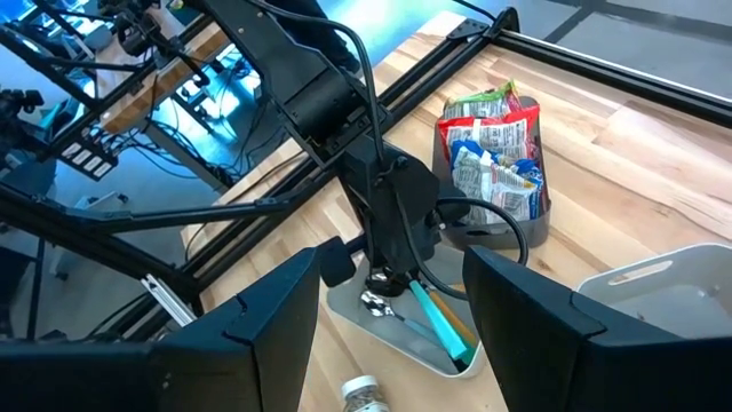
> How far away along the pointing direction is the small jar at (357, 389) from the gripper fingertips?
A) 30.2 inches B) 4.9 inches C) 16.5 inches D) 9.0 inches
D
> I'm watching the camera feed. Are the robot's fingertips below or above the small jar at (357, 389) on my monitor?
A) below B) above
B
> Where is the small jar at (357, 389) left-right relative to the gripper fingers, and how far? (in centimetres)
1.7 centimetres to the left
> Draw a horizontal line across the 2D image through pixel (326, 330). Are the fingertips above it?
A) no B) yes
B
